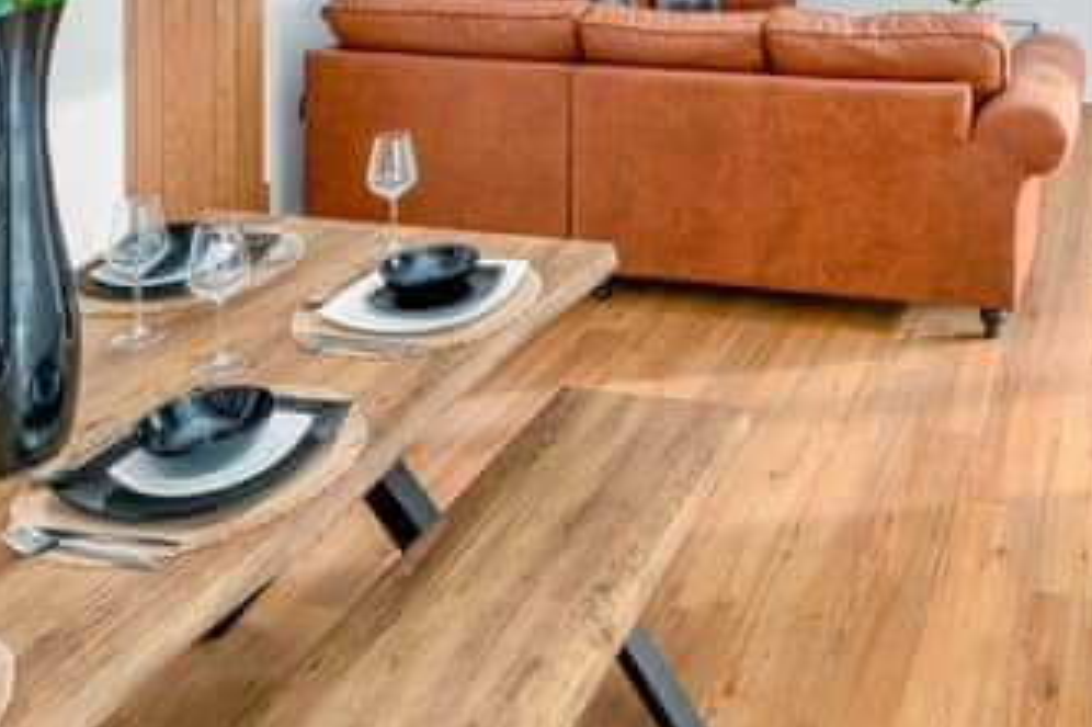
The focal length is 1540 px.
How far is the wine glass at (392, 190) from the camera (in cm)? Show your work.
Edges: (391, 130), (391, 251)
Physical size ≈ 20.3 cm
Size in pixels = 251 - 130 = 121 px
Depth = focal length * physical size / size in pixels = 1540 * 20.3 / 121 = 258.4 cm
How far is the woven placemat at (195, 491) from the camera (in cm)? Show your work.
Edges: (3, 541), (364, 422)
Physical size ≈ 40.8 cm
Size in pixels = sqrt((364 - 3)^2 + (541 - 422)^2) = 380 px
Depth = focal length * physical size / size in pixels = 1540 * 40.8 / 380 = 165.3 cm
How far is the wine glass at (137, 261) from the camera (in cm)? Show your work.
Edges: (144, 195), (124, 351)
Physical size ≈ 22.7 cm
Size in pixels = sqrt((144 - 124)^2 + (351 - 195)^2) = 157 px
Depth = focal length * physical size / size in pixels = 1540 * 22.7 / 157 = 222.7 cm
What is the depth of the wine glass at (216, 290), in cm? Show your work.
Edges: (218, 220), (228, 379)
Physical size ≈ 22.2 cm
Size in pixels = sqrt((228 - 218)^2 + (379 - 220)^2) = 159 px
Depth = focal length * physical size / size in pixels = 1540 * 22.2 / 159 = 215.0 cm
